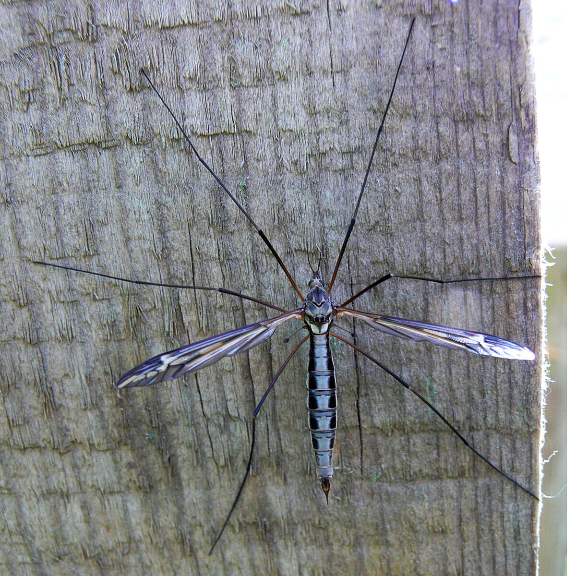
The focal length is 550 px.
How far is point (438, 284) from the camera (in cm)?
6.3
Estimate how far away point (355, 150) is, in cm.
6.2
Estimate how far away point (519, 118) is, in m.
0.060
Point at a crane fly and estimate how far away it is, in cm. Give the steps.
Position in the image: (318, 333)
Endpoints: (43, 264), (532, 357)
Apparent span = sqrt((532 - 43)^2 + (357 - 264)^2) = 498 px
Actual span: about 5.6 cm
Distance = focal length * actual span / apparent span = 550 * 5.6 / 498 = 6.2 cm
